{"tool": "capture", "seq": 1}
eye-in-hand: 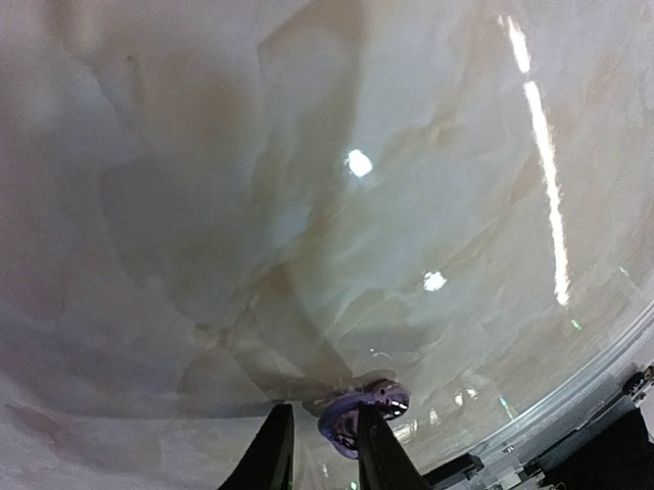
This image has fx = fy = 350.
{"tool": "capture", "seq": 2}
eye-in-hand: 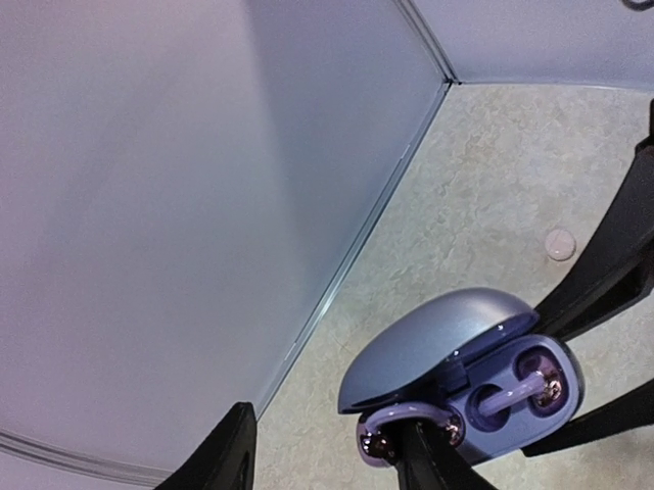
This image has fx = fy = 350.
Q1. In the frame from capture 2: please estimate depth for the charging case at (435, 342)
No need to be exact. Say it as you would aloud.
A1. seventy-seven millimetres

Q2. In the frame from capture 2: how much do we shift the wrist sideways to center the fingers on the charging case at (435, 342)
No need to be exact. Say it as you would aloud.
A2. right twenty-six millimetres

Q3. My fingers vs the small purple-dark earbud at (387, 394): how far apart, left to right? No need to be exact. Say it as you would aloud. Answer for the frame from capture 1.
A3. right twenty millimetres

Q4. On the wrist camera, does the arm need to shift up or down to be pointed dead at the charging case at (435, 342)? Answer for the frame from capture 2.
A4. up

